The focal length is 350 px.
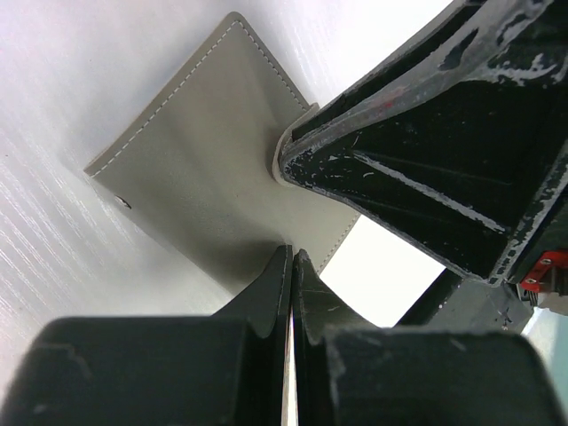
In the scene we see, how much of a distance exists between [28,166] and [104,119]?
1.06 inches

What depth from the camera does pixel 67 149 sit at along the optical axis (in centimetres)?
11.1

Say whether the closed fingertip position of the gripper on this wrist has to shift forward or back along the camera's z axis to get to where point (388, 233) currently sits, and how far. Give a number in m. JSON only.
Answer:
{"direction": "forward", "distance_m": 0.057}

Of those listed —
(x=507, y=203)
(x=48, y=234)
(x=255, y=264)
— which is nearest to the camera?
(x=507, y=203)

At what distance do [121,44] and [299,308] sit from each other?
0.10 m

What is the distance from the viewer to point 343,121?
0.329ft

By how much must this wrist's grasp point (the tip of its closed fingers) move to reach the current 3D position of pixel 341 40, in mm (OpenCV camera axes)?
(24, -103, 17)

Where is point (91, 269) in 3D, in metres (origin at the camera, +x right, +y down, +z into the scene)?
(-0.069, 0.020, 0.120)

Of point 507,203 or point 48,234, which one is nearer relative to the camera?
point 507,203

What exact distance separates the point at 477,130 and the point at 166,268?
0.377 ft

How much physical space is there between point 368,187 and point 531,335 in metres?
0.34

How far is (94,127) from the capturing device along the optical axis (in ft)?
0.38

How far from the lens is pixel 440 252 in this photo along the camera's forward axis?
10.6cm

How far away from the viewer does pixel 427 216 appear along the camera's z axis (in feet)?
0.36

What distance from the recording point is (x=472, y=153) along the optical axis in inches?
3.47

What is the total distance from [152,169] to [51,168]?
3.0 centimetres

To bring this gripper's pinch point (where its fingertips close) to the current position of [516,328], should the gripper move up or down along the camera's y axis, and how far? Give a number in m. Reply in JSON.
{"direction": "down", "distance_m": 0.086}

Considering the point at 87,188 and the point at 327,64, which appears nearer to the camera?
the point at 87,188

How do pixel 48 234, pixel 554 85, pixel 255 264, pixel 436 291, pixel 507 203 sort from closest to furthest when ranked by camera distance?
1. pixel 554 85
2. pixel 507 203
3. pixel 48 234
4. pixel 255 264
5. pixel 436 291

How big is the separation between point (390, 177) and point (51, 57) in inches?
4.35

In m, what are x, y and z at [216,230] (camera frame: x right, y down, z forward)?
(-0.028, 0.006, 0.134)

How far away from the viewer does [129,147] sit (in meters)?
0.12

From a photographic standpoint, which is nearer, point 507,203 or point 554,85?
point 554,85

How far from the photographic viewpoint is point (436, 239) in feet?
0.35

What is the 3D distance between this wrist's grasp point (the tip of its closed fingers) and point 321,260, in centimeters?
2.3

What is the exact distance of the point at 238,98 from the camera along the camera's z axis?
0.13 meters

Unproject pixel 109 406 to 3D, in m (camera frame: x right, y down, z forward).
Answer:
(-0.015, 0.016, 0.029)
